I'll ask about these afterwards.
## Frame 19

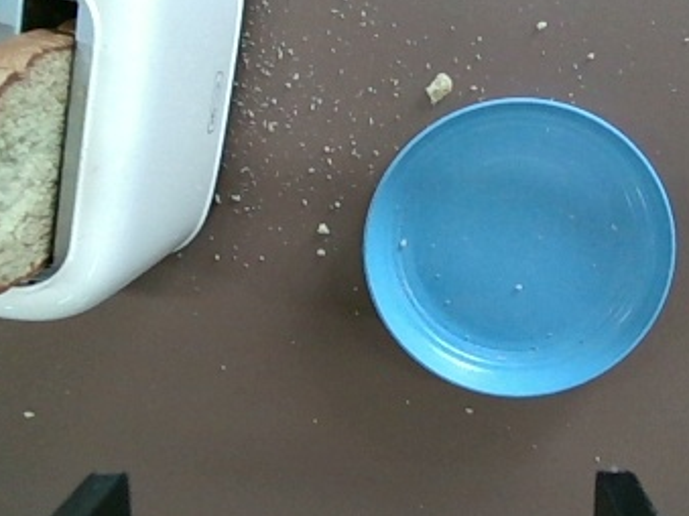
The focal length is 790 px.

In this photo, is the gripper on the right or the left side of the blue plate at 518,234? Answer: Left.
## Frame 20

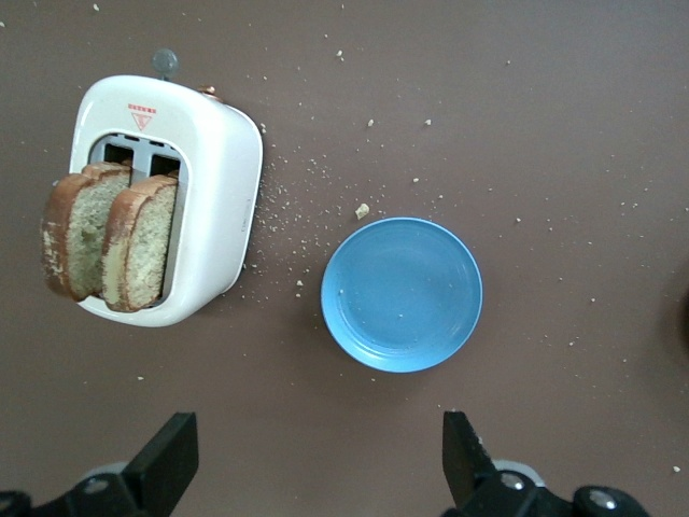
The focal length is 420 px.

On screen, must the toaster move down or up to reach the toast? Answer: Down.
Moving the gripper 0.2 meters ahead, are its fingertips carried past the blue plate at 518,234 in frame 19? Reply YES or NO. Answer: NO.
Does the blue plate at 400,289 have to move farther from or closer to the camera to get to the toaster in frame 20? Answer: Closer.
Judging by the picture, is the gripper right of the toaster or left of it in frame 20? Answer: Right.
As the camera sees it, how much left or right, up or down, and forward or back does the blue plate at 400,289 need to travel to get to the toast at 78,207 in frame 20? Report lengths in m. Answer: Left by 0.266 meters, up by 0.076 meters, back by 0.225 meters.
